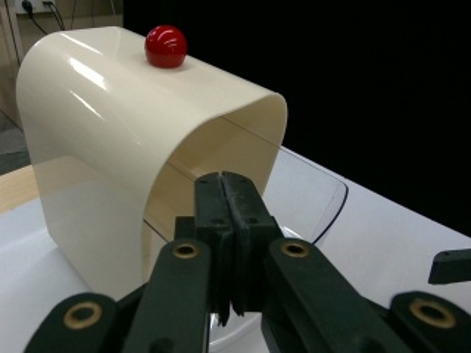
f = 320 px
<question>Compute the depth of the small red knob in camera coordinates. In cm, please. Roughly is fine. Number only.</question>
<answer>18</answer>
